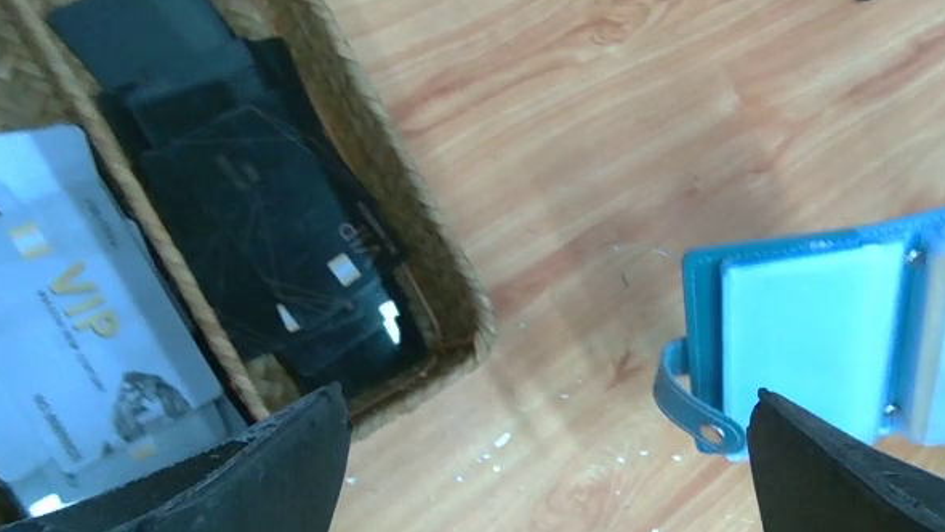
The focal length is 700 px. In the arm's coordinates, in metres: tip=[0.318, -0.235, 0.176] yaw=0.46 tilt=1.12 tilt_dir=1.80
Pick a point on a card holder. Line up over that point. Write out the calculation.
Card holder: pixel (908, 319)
Where the gripper would land: (420, 418)
Error right in the picture ~ 0.153 m
Error up in the picture ~ 0.037 m
Picture right, in the arm's axes = (cos(yaw), sin(yaw)) = (cos(0.46), sin(0.46)) = (0.896, 0.444)
Picture up, in the arm's axes = (-sin(yaw), cos(yaw)) = (-0.444, 0.896)
Move = error right * picture right + error up * picture up = 0.153 * (0.896, 0.444) + 0.037 * (-0.444, 0.896) = (0.121, 0.101) m
Target = tip + move = (0.318, -0.235) + (0.121, 0.101) = (0.439, -0.134) m
Distance to move = sqrt(0.121**2 + 0.101**2) = 0.158 m
Lined up to begin with (within 0.02 m)? 0.158 >= 0.02, so no
